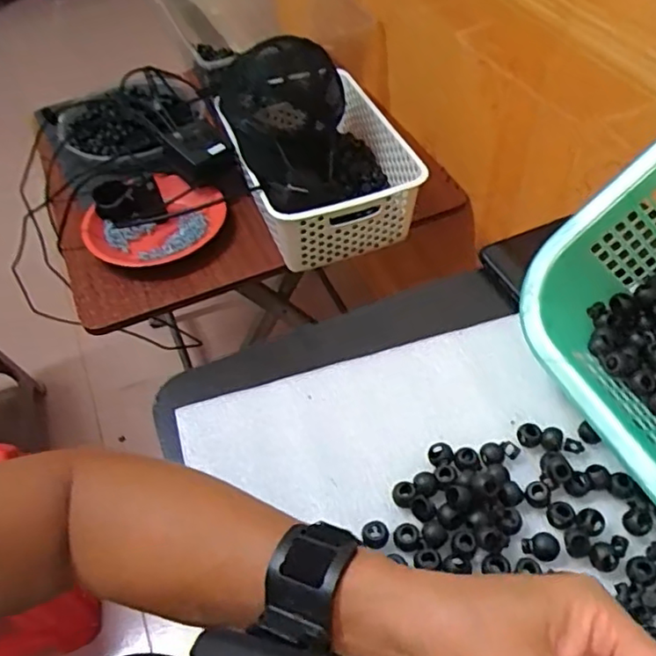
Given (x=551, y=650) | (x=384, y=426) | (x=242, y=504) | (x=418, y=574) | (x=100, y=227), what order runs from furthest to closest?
1. (x=100, y=227)
2. (x=384, y=426)
3. (x=242, y=504)
4. (x=418, y=574)
5. (x=551, y=650)

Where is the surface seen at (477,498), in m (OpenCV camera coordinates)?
(0.087, 0.100, 0.355)

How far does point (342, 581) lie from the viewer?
0.911 ft

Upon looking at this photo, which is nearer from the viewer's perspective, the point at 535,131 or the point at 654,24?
the point at 654,24

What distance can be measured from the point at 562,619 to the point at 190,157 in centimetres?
81.3

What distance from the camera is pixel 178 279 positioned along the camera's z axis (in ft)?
2.702

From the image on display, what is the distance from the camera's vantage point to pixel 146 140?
101.3cm

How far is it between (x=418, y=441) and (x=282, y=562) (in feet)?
0.462

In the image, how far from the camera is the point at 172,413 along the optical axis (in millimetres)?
424

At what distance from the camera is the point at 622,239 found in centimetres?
40.3

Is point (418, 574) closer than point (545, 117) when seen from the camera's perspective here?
Yes

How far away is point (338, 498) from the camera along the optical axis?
1.247ft

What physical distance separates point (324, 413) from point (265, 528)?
0.395ft

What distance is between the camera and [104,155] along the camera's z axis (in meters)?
1.000

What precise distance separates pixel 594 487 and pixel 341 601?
0.186 meters

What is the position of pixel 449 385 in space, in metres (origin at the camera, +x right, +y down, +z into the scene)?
(0.087, 0.041, 0.435)

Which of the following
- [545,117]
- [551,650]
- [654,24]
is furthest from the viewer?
[545,117]

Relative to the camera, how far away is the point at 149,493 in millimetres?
336

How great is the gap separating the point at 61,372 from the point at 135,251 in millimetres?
697

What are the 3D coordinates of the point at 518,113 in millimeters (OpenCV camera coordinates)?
(240, -270, 763)

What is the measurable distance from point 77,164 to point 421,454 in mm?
885

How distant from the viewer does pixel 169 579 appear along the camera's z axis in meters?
0.309

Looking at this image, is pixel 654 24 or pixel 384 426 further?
pixel 654 24
